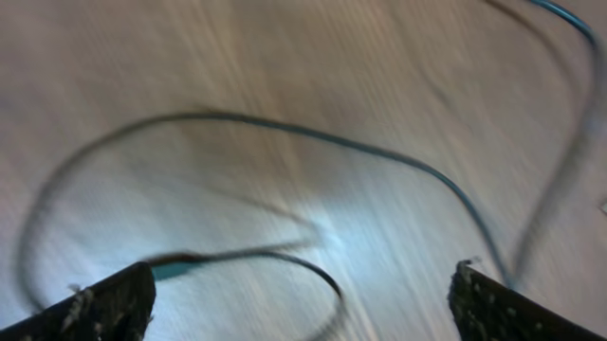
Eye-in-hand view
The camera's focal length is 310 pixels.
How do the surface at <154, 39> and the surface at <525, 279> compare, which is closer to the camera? The surface at <154, 39>
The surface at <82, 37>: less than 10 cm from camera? No
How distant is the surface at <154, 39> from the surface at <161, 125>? 5.9 cm
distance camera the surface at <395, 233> 23.5 cm
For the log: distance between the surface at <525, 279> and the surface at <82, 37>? 37.7 cm
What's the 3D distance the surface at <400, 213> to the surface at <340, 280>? 6.9 cm
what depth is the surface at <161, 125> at 21.5 cm
